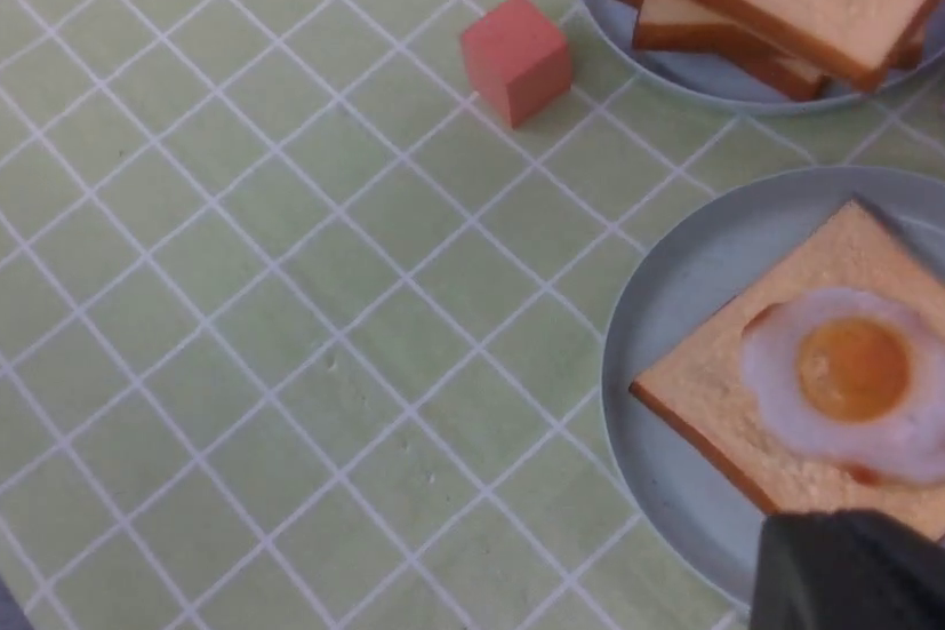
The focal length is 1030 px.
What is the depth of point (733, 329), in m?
0.402
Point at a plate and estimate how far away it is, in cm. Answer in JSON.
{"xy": [669, 289], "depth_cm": 42.9}
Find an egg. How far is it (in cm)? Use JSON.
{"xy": [858, 374], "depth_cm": 38.3}
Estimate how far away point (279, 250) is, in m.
0.471
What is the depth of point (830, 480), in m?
0.375
